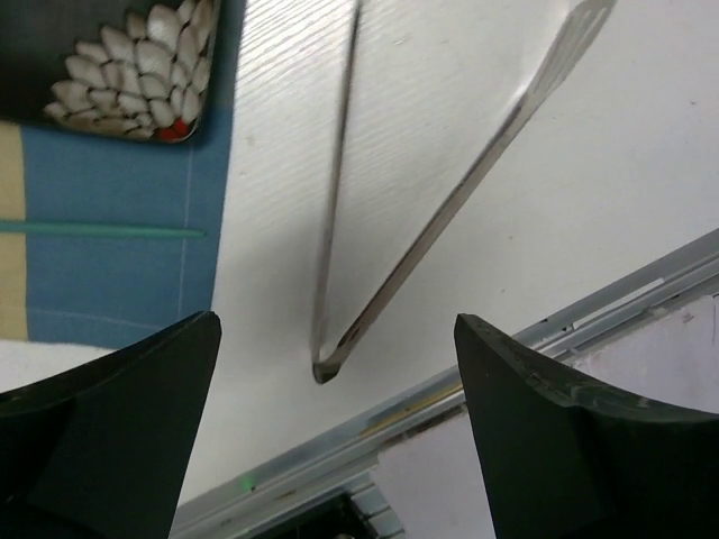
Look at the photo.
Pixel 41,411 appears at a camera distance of 7 cm.
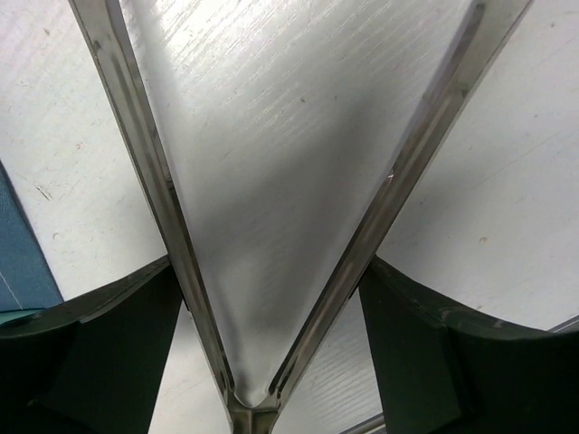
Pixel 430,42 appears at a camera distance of 11 cm.
